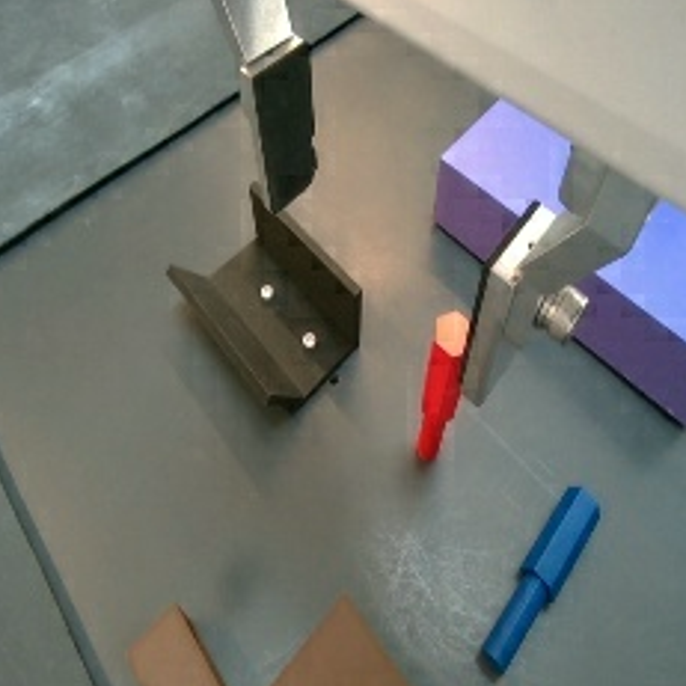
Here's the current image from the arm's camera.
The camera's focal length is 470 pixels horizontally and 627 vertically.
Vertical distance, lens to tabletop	29.1cm
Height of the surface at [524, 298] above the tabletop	20.4cm
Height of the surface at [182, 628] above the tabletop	3.0cm
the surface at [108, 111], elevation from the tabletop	3.2cm
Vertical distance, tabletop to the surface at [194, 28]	4.7cm
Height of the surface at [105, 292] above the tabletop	0.0cm
